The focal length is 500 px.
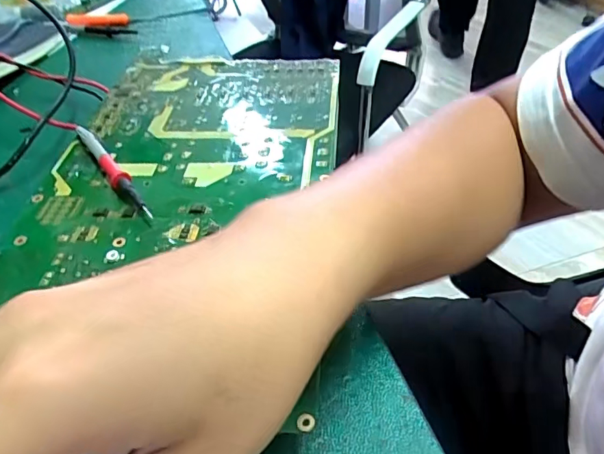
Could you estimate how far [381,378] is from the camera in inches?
10.18

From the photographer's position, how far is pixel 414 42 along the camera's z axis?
1245 mm

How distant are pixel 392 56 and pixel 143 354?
127.0 cm

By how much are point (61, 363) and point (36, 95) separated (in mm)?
472

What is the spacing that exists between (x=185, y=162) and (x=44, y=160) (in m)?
0.155

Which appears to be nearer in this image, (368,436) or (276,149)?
(368,436)

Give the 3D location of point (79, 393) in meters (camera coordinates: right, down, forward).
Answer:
(-0.052, 0.039, 0.115)

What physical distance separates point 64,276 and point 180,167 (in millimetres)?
108

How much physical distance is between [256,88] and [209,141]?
0.085 meters

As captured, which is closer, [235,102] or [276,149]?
[276,149]

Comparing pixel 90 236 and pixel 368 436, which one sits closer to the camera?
pixel 368 436

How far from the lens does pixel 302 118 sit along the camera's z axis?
38.4 cm

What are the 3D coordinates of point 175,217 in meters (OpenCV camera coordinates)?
(-0.077, -0.006, 0.302)

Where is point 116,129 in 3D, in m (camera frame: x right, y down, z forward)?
(-0.144, -0.075, 0.384)

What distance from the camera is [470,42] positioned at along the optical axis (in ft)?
7.596

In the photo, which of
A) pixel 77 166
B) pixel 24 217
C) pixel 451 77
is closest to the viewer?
pixel 24 217

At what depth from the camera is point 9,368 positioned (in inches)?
4.51

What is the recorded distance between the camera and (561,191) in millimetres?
275

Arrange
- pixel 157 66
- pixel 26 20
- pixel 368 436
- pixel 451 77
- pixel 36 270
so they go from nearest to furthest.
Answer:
pixel 368 436, pixel 36 270, pixel 157 66, pixel 26 20, pixel 451 77

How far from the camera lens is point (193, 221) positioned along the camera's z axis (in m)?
0.299

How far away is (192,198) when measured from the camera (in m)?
0.314

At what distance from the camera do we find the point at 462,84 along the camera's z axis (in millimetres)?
2347

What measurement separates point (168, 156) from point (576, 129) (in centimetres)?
25.5
